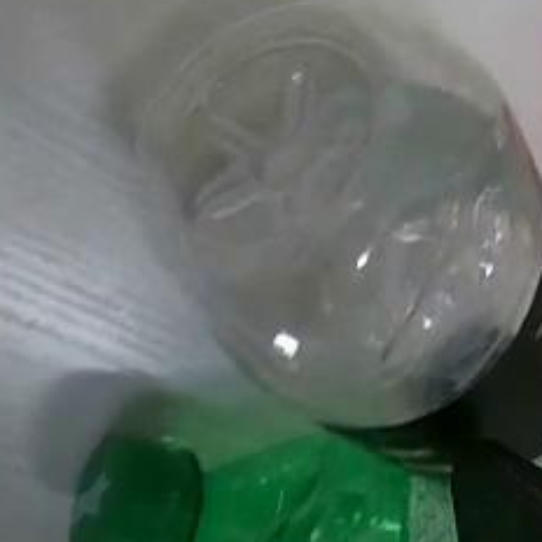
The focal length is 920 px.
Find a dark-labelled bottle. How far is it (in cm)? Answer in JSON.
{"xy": [377, 227], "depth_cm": 12.9}
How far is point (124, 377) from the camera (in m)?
0.197
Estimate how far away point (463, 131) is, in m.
0.129
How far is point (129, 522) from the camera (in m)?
0.193
